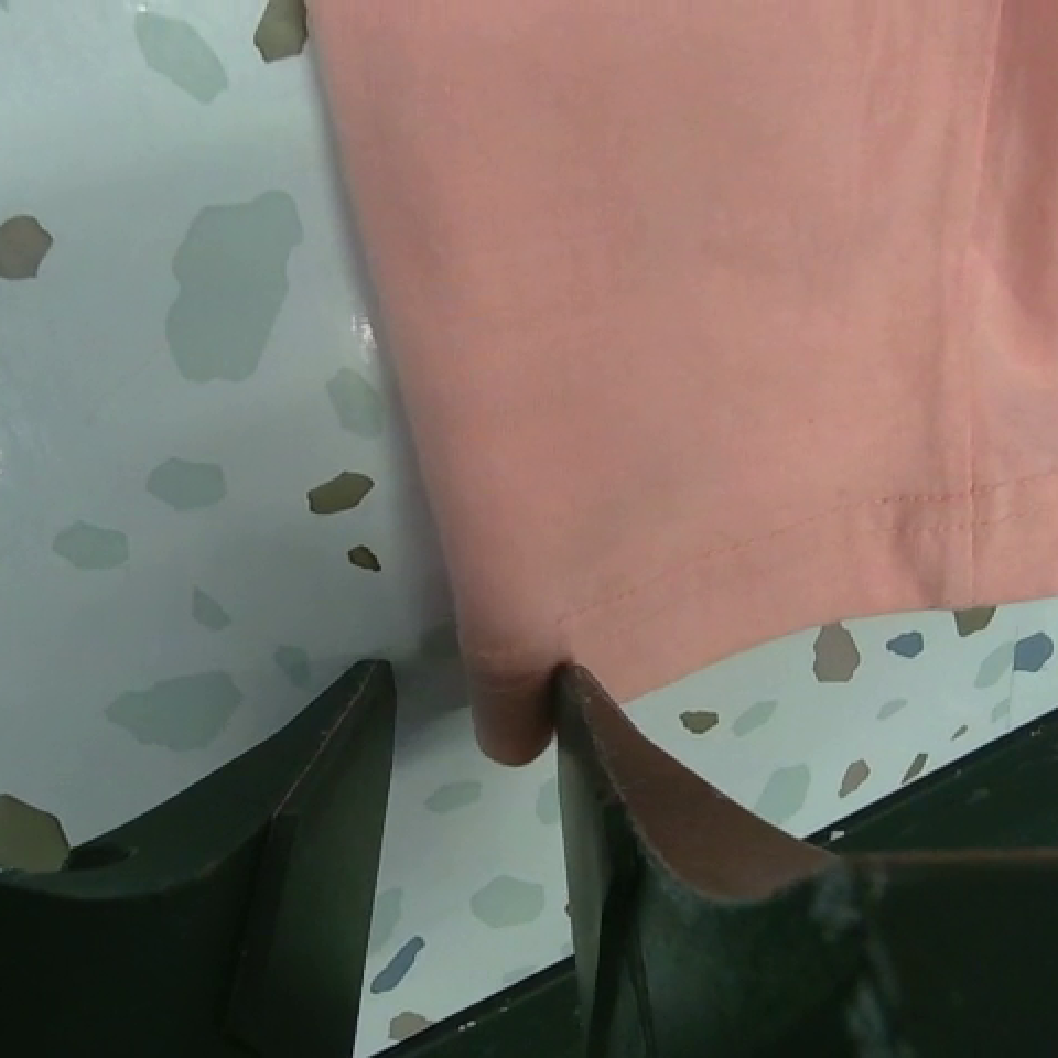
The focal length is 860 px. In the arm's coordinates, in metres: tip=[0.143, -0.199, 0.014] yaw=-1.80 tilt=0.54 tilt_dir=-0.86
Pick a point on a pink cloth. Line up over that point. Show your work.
Pink cloth: at (796, 307)
Spot straight below the gripper: (471, 678)
Error right in the picture ≈ 0.059 m
Error up in the picture ≈ 0.060 m
Picture right, in the arm's axes = (cos(yaw), sin(yaw)) = (cos(-1.80), sin(-1.80)) = (-0.227, -0.974)
Picture up, in the arm's axes = (-sin(yaw), cos(yaw)) = (0.974, -0.227)
Move = error right × picture right + error up × picture up = 0.059 × (-0.227, -0.974) + 0.060 × (0.974, -0.227) = (0.045, -0.071) m
Target = tip + move = (0.143, -0.199) + (0.045, -0.071) = (0.188, -0.270) m
Length of the move = √(0.045² + (-0.071)²) = 0.084 m
Lined up already (within 0.02 m)? 0.084 ≥ 0.02, so no
